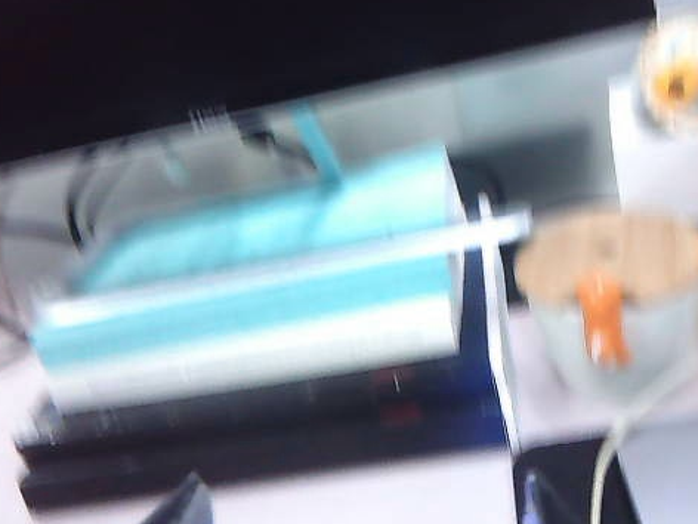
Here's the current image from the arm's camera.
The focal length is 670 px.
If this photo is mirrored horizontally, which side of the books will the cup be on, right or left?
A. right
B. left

B

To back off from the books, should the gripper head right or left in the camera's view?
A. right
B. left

A

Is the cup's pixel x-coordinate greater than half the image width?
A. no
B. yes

B

